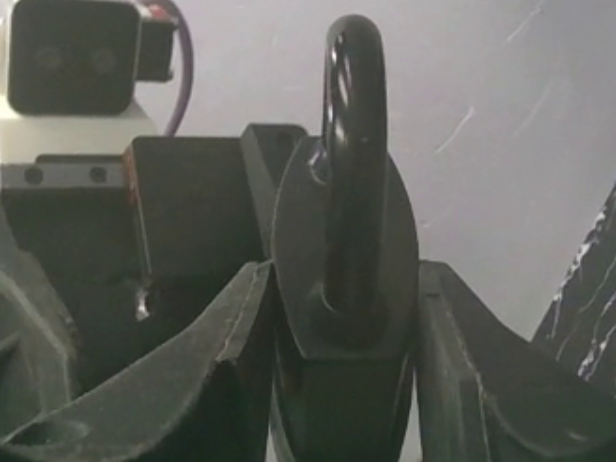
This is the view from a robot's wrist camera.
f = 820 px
Between pixel (451, 55) and pixel (143, 269), which is further from where the shot was taken? Reply in plain English. -> Pixel (451, 55) is further away.
Tell me the distance between pixel (143, 269) and pixel (477, 113). No need to be exact. Reply in plain English. -> It comes to 23 inches.
Let me know the depth of pixel (271, 169). No need to be exact. Reply in plain English. -> Roughly 10 inches.
Guess how far pixel (231, 23) is from the lens. No need to be exact. Reply in plain English. -> Its depth is about 29 inches.
How far does the camera sit from pixel (477, 113)? No need to be exact. Reply in plain English. -> 31 inches.
